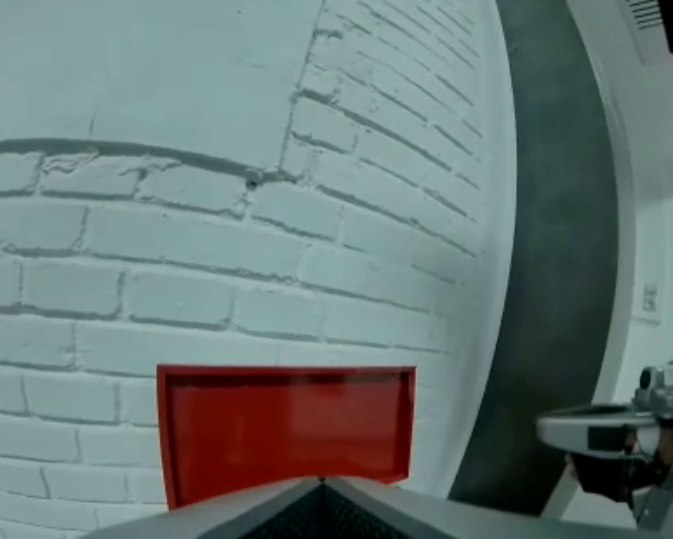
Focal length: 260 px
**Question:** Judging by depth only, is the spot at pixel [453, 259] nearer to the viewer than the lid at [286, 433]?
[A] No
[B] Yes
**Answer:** A

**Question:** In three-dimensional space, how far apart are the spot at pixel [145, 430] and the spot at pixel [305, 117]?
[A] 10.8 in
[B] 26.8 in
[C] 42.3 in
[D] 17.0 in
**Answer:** D

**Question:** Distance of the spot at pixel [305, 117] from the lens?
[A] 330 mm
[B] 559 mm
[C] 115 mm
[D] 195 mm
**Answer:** A

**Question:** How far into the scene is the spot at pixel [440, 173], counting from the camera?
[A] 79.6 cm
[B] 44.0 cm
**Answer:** B

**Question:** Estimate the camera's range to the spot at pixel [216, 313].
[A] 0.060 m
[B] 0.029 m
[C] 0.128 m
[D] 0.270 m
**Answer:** D

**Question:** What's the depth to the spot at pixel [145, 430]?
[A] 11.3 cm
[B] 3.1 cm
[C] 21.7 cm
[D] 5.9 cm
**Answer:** C

